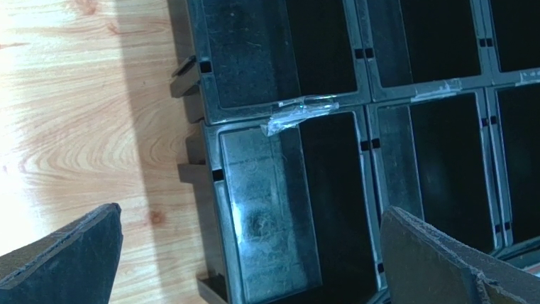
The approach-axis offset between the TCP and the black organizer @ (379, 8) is 29.7 centimetres.
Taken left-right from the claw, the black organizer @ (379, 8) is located 11.5 centimetres to the right.
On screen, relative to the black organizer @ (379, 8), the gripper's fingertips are lower.
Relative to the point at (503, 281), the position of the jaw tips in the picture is higher.
